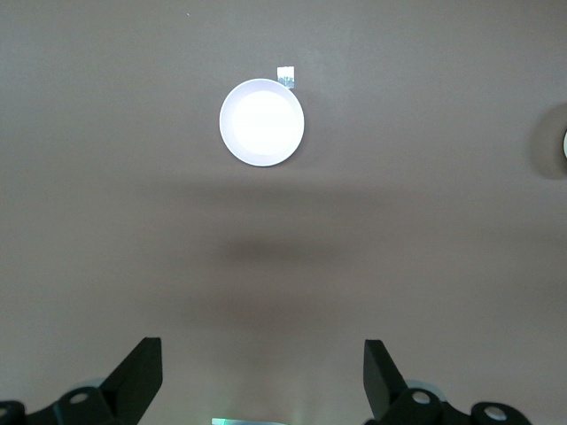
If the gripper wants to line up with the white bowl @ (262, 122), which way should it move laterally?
left
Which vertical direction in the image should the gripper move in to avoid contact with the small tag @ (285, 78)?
down
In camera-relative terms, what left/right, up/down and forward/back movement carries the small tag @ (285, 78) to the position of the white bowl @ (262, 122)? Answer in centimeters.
left: 3.5 centimetres, down: 6.1 centimetres, forward: 1.5 centimetres
